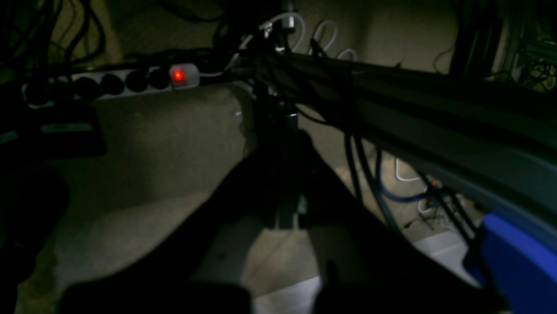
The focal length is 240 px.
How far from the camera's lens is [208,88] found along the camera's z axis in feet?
1.972

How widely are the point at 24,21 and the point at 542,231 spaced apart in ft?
2.453

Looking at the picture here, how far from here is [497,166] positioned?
0.125m

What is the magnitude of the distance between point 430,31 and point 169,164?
2.853 ft

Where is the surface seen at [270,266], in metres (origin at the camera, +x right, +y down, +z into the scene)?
(-0.048, 0.405, 0.894)

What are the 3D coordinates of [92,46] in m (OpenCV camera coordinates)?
(-0.395, -0.234, 0.483)

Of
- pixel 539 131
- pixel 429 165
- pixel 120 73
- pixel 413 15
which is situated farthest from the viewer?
pixel 413 15

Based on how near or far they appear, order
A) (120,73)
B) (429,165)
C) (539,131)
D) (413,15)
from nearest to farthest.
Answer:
(539,131) < (429,165) < (120,73) < (413,15)

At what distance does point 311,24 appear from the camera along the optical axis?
60.4 cm

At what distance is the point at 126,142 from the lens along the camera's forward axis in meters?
0.588

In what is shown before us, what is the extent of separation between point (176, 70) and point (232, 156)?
11.20 inches

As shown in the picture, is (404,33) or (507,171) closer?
(507,171)

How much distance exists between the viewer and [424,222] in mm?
1118

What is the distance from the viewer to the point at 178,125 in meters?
0.614

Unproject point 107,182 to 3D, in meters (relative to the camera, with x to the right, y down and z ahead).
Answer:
(-0.459, 0.059, 0.614)

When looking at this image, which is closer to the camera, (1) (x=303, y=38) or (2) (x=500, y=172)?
(2) (x=500, y=172)

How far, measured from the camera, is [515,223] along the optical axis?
12.3 cm

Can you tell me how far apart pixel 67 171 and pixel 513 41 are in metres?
1.369

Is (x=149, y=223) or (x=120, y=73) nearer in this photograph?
(x=120, y=73)

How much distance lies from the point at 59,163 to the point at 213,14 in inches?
20.08

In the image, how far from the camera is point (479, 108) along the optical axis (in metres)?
0.131

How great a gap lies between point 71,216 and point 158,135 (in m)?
0.322

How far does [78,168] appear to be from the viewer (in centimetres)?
57.9
